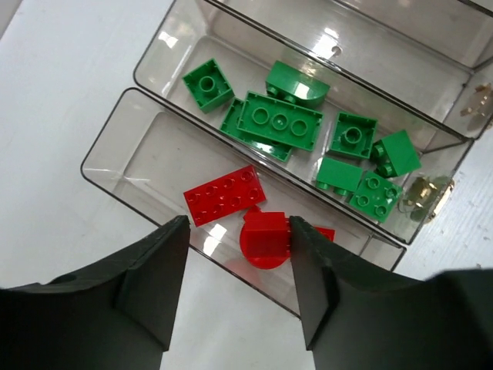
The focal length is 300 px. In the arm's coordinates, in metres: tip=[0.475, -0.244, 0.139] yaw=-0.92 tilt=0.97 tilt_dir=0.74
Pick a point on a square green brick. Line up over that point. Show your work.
Square green brick: pixel (355, 130)
Spot straight below the gripper: (258, 217)
Gap right in the image ≈ 0.079 m
Gap up in the image ≈ 0.068 m
Image right, in the arm's axes = (cos(yaw), sin(yaw)) = (cos(-0.92), sin(-0.92)) = (0.606, -0.796)
Image up, in the arm's axes = (-sin(yaw), cos(yaw)) = (0.796, 0.606)
Move = gap right × image right + gap up × image up = 0.079 × (0.606, -0.796) + 0.068 × (0.796, 0.606) = (0.102, -0.022) m
New position = tip + move = (0.475, -0.244) + (0.102, -0.022) = (0.577, -0.266) m
Distance to move = √(0.102² + (-0.022)²) = 0.104 m
Lined up already (within 0.02 m)? 0.104 ≥ 0.02, so no
